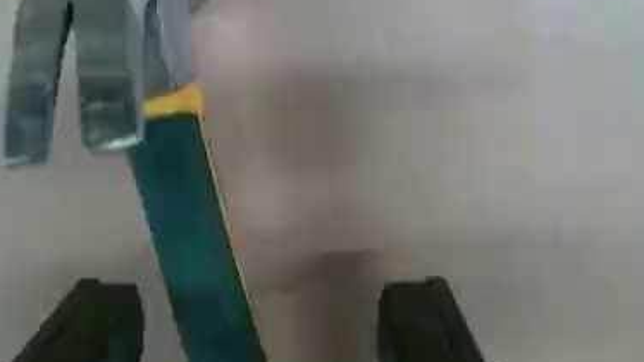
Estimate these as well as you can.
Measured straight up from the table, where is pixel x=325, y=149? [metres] It's 0.000 metres up.
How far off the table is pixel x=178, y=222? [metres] Its height is 0.052 metres.
